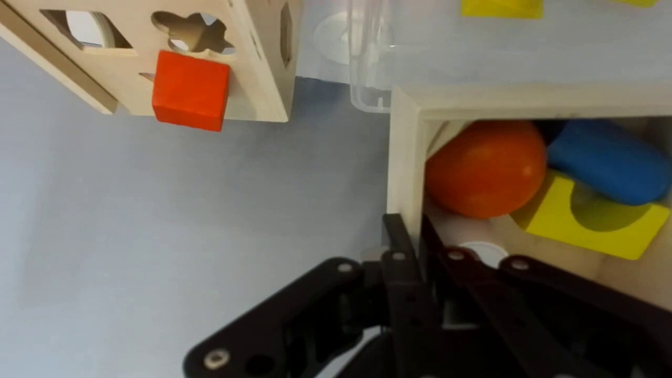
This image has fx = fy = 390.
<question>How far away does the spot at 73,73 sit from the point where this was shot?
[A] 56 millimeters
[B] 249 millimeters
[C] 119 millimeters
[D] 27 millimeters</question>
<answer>[B] 249 millimeters</answer>
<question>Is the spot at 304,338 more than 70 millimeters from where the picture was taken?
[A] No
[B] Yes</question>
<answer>[B] Yes</answer>
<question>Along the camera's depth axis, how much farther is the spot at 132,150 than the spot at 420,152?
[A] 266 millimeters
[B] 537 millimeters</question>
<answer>[A] 266 millimeters</answer>
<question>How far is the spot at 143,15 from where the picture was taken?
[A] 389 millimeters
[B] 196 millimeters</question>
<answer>[B] 196 millimeters</answer>
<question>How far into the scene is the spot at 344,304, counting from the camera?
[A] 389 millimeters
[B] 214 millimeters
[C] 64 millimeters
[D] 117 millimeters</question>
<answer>[D] 117 millimeters</answer>
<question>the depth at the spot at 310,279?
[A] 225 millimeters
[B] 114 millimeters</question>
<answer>[B] 114 millimeters</answer>
